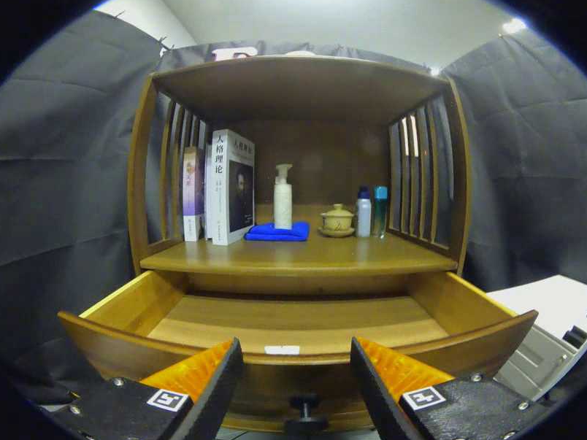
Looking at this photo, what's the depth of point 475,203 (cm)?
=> 93.1 cm
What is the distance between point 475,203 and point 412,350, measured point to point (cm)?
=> 115.5 cm
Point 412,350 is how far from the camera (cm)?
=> 13.7 cm
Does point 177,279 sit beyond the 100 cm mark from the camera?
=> no
